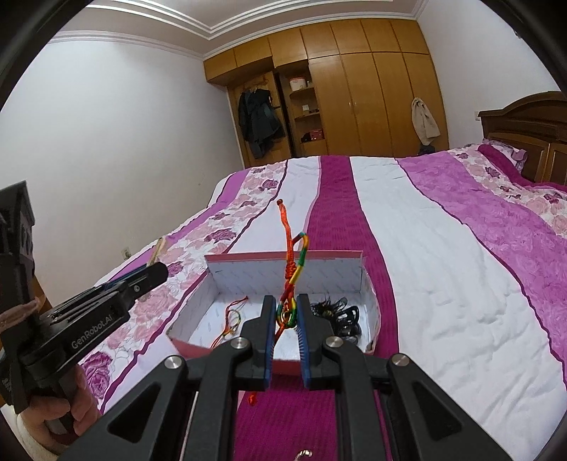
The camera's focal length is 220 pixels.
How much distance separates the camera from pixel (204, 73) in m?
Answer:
around 2.19 metres
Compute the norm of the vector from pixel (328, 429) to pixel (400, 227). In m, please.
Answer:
around 0.50 metres
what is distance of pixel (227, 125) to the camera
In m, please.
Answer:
around 2.80 metres
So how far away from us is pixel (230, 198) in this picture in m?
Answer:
around 1.16 metres
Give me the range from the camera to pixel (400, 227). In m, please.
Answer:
around 0.51 metres
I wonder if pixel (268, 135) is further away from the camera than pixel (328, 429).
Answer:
yes
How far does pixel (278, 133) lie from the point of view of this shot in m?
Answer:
around 2.75 metres
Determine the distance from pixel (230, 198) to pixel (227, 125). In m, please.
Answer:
around 2.32 metres
